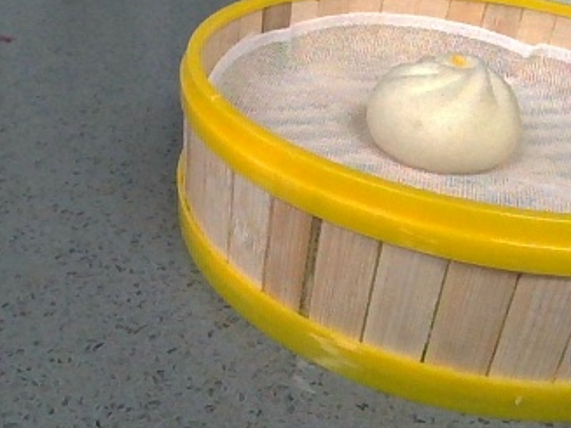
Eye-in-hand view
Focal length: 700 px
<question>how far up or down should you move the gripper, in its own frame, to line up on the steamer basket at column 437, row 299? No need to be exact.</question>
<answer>It's 5 cm down in the gripper's frame.</answer>
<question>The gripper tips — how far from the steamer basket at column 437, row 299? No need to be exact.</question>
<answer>About 10 cm straight-line.</answer>
